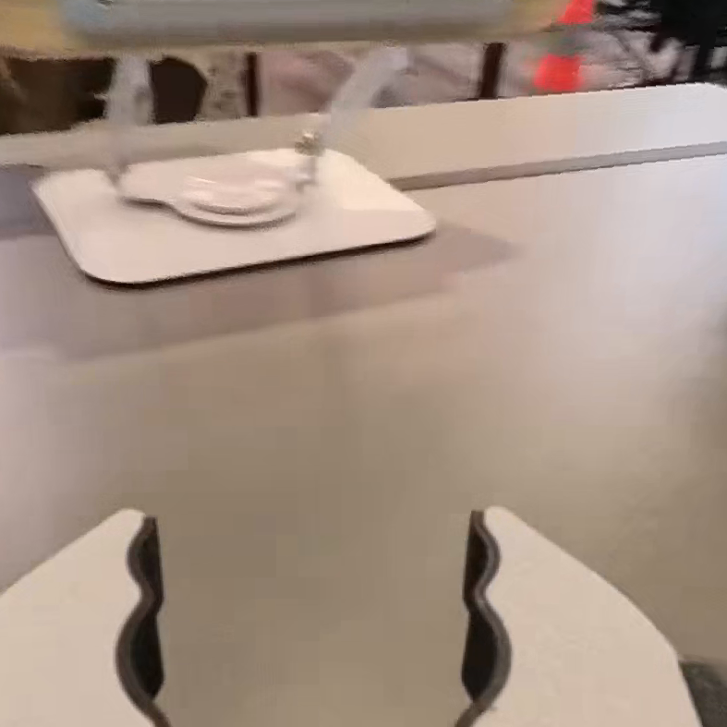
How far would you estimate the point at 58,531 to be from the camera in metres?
0.260

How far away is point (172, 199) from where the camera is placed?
507 millimetres

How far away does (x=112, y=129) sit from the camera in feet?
1.501

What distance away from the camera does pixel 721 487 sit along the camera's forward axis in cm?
31.7
